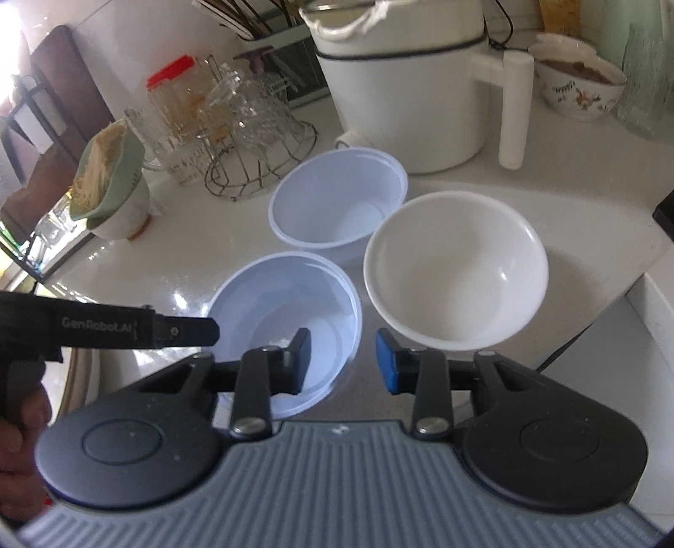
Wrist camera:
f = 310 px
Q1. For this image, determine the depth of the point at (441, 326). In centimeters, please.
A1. Approx. 21.2 cm.

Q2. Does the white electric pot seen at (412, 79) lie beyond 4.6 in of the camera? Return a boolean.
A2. True

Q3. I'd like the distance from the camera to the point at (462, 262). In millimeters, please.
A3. Approx. 237 mm.

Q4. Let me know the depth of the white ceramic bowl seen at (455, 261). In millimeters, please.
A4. Approx. 239 mm.

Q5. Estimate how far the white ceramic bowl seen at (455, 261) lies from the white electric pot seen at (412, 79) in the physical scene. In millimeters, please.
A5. Approx. 152 mm.

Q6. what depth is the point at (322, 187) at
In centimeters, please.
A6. Approx. 29.6 cm.

